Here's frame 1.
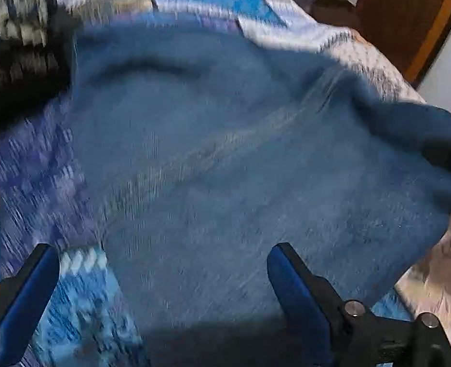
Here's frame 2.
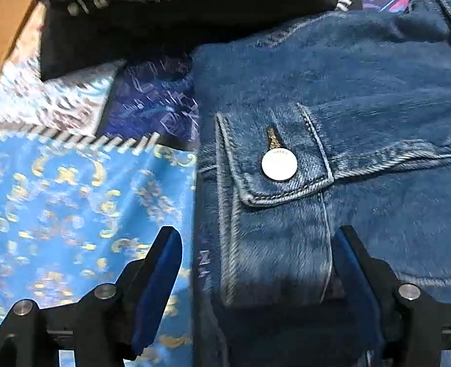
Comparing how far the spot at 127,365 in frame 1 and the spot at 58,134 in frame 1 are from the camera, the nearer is the spot at 127,365 in frame 1.
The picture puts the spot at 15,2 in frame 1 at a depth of seven inches.
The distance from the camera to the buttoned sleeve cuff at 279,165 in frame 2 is five inches.
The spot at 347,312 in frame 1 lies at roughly three inches from the camera.
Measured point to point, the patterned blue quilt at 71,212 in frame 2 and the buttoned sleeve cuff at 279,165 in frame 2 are five inches apart.
